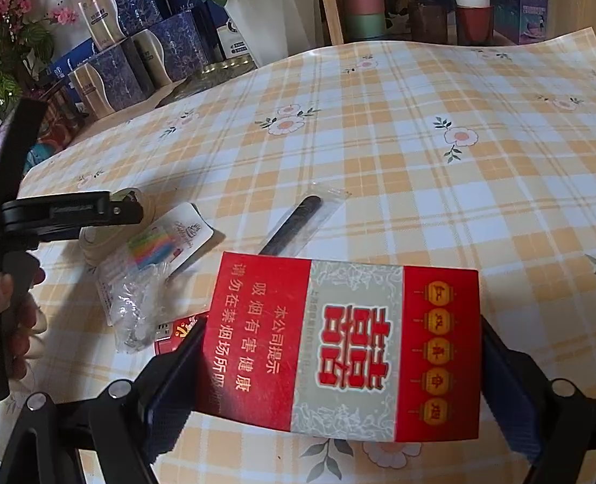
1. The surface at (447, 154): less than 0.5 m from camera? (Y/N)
Y
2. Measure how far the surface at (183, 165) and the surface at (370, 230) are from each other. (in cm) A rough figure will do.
22
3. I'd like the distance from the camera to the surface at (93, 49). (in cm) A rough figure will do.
68
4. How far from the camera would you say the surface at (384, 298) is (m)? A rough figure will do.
0.10
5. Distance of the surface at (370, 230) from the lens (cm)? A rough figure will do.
21
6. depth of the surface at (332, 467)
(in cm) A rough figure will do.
13
